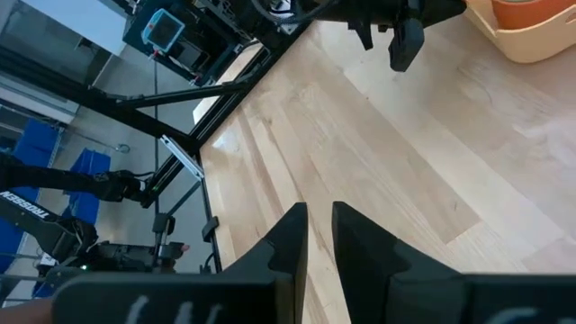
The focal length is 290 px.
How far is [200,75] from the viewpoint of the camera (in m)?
2.861

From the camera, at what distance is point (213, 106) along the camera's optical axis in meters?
0.814

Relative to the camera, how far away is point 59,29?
446.5 cm

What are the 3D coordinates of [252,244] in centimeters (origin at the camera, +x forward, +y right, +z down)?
(54.9, -6.9, 15.1)

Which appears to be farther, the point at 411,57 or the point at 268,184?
the point at 268,184

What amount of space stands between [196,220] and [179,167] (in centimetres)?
21.8

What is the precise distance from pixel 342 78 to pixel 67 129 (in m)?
4.478

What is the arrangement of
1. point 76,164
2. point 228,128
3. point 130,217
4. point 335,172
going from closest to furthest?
1. point 335,172
2. point 228,128
3. point 130,217
4. point 76,164

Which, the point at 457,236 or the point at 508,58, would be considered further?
the point at 508,58

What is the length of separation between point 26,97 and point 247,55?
4468 mm

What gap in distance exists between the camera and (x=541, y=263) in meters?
0.277

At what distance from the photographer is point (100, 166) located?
347.8 cm

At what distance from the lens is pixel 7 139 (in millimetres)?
3358

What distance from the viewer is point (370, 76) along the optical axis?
0.502m

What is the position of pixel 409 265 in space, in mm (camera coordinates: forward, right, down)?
(60, 25, 21)

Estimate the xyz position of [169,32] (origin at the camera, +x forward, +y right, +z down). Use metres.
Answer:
(2.408, -0.995, -1.100)

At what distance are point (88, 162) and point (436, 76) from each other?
12.936 feet

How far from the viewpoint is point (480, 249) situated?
313 mm

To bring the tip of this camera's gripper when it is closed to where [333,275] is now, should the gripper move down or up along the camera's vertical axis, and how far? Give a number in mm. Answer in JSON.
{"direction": "down", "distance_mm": 142}

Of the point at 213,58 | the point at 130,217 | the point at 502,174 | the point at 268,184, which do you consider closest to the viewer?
the point at 502,174

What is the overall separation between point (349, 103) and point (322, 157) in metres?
0.109

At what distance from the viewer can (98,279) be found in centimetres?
3.5

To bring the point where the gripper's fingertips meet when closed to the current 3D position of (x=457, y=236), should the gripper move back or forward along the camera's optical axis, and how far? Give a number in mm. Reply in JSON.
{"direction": "forward", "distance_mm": 223}

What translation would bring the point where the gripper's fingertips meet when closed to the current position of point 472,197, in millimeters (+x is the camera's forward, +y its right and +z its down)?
(226, 204, 20)

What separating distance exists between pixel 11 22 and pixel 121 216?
3542mm

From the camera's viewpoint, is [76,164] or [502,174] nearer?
[502,174]

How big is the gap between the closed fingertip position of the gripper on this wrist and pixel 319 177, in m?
0.392
